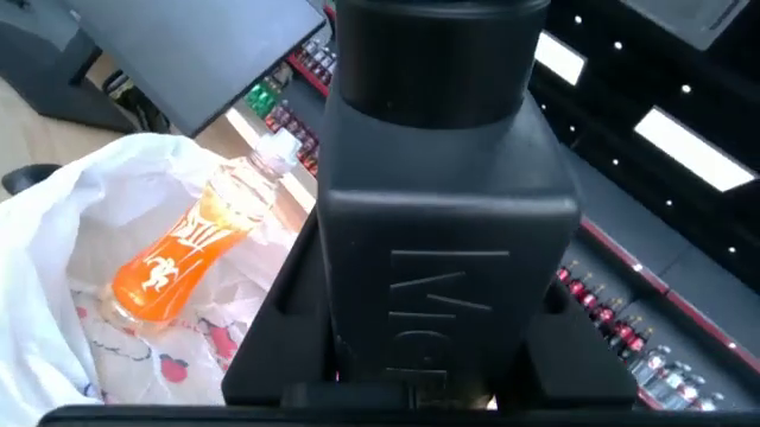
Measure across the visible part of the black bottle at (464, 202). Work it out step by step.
Actual size ≈ 3.5 cm
Endpoints: (317, 202), (577, 202)
Apparent size = 577 - 317 = 260 px
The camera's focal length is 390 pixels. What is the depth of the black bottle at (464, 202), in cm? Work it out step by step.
Depth = focal length × actual size / apparent size = 390 × 3.5 / 260 = 5.2 cm
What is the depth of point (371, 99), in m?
0.060
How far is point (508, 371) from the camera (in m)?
0.079
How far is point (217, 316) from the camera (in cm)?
49.2
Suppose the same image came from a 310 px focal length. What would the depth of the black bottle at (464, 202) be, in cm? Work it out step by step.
Depth = focal length × actual size / apparent size = 310 × 3.5 / 260 = 4.2 cm
